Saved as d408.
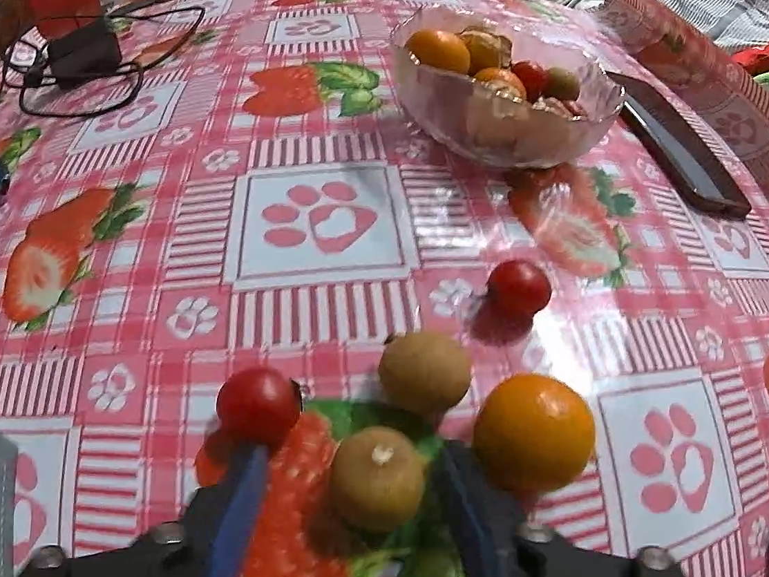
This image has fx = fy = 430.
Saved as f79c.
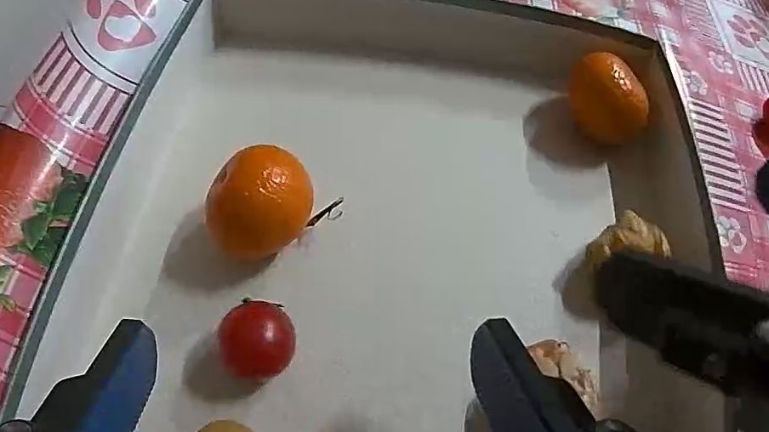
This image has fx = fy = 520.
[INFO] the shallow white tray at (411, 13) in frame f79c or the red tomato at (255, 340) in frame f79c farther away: The shallow white tray.
